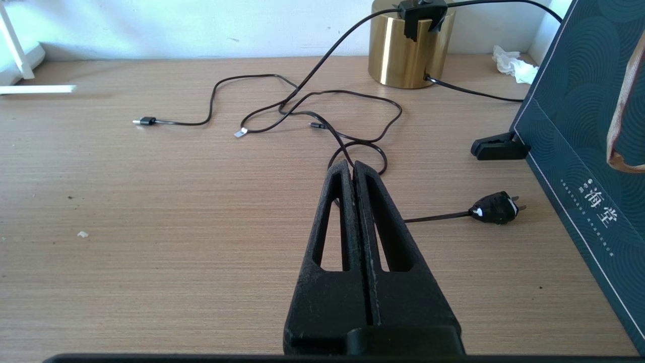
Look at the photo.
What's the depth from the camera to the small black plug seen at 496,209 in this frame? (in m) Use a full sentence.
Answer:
In this image, the depth of the small black plug seen at 496,209 is roughly 0.334 meters.
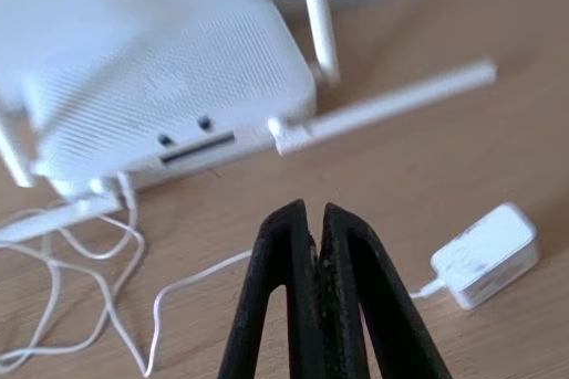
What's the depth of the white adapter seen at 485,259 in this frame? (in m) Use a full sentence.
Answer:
In this image, the depth of the white adapter seen at 485,259 is roughly 0.415 meters.
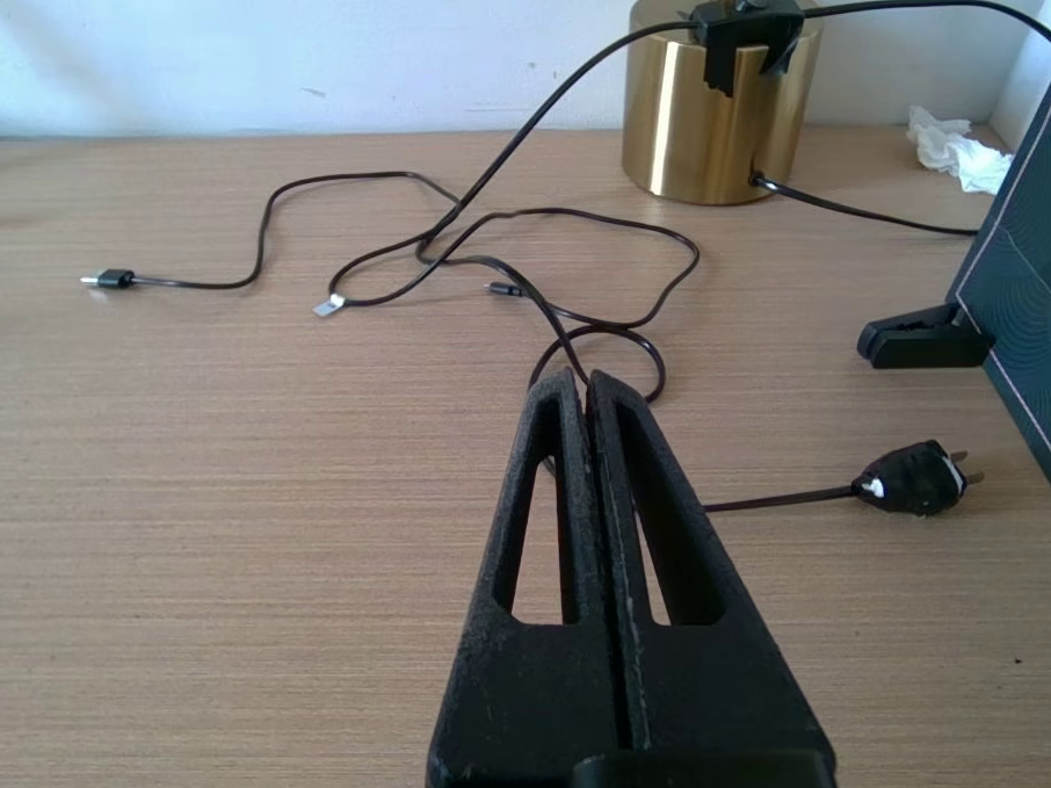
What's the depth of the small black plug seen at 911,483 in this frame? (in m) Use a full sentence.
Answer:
In this image, the depth of the small black plug seen at 911,483 is roughly 0.336 meters.
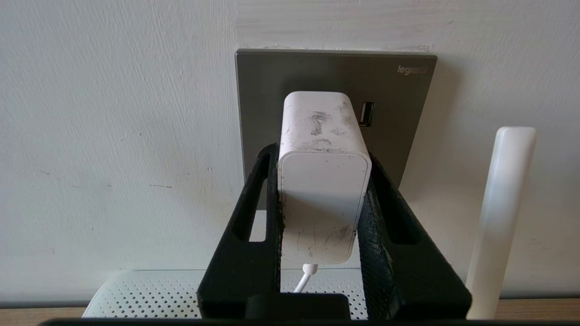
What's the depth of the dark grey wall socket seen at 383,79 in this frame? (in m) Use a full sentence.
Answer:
In this image, the depth of the dark grey wall socket seen at 383,79 is roughly 0.137 meters.
